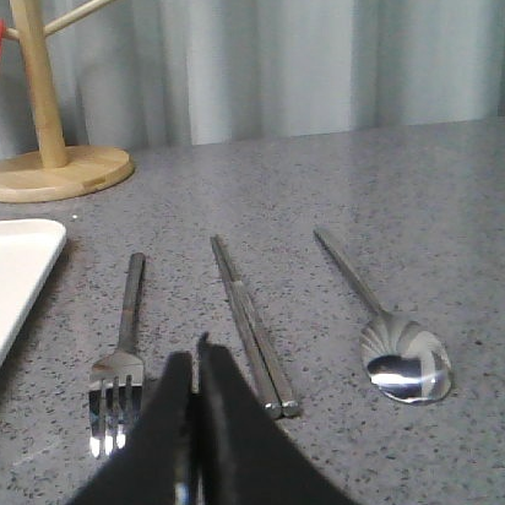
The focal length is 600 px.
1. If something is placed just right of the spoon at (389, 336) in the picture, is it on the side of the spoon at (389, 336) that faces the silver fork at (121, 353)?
No.
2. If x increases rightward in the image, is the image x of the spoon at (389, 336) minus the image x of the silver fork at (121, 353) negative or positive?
Positive.
